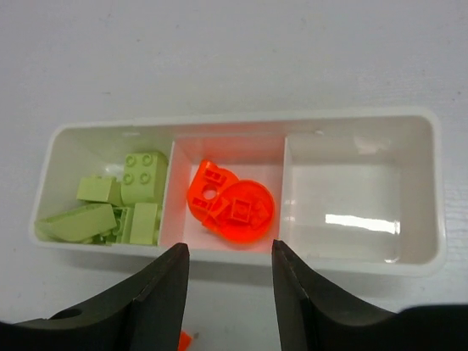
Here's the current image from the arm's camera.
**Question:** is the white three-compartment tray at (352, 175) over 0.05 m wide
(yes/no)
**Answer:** Yes

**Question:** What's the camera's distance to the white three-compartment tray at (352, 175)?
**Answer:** 252 mm

